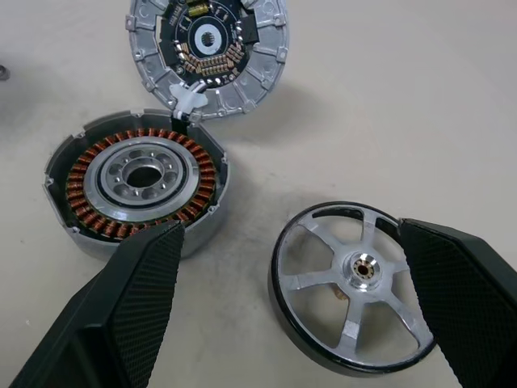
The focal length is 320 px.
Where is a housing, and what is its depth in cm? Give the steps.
Position in the image: (138, 179)
Edges: (44, 188), (228, 179)
Size in the image = sqrt((228 - 44)^2 + (188 - 179)^2) = 184 px
True size: about 9.1 cm
Depth = focal length * true size / size in the image = 320 * 9.1 / 184 = 15.8 cm
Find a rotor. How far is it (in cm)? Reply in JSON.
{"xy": [355, 285], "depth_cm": 14.5}
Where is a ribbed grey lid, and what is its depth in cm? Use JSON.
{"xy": [208, 50], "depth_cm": 18.5}
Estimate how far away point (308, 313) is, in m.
0.162
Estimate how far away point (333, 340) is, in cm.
15.4
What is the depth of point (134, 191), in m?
0.165
